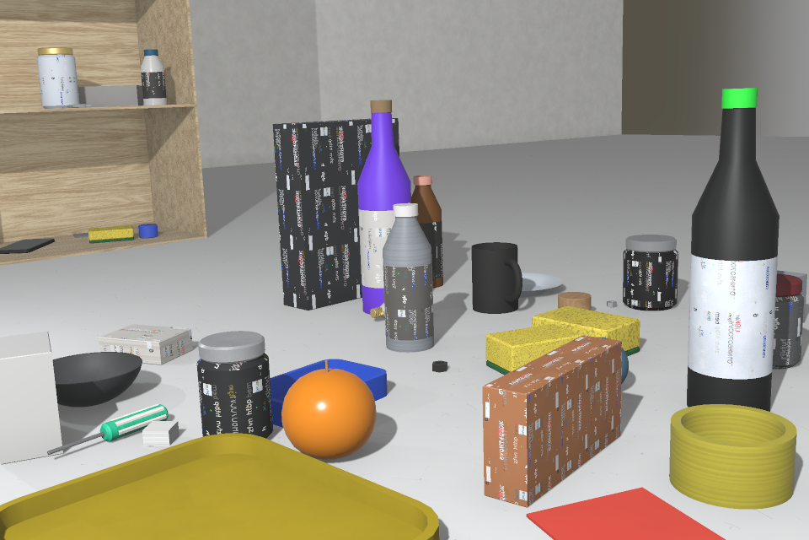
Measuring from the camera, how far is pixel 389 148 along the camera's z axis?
123.8 cm

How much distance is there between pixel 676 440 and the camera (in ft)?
2.22

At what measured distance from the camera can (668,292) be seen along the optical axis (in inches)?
48.29

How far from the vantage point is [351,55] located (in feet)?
15.67

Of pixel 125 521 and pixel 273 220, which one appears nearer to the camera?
pixel 125 521

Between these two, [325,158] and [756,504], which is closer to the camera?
[756,504]

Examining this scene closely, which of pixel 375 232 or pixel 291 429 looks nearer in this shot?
pixel 291 429

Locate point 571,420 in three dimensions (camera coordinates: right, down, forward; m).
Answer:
(0.134, 0.120, 0.707)

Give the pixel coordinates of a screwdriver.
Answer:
[124, 425]

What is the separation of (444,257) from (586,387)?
985 mm

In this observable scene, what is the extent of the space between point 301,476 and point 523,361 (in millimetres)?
327

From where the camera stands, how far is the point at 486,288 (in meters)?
1.25

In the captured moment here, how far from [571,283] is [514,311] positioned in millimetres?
208

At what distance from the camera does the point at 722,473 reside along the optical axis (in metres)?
0.65

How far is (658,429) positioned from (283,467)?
339 mm

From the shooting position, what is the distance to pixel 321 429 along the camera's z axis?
72.5 cm

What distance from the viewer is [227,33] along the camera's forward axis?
14.150 ft

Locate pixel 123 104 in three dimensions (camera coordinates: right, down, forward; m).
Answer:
(-0.630, -0.371, 1.982)
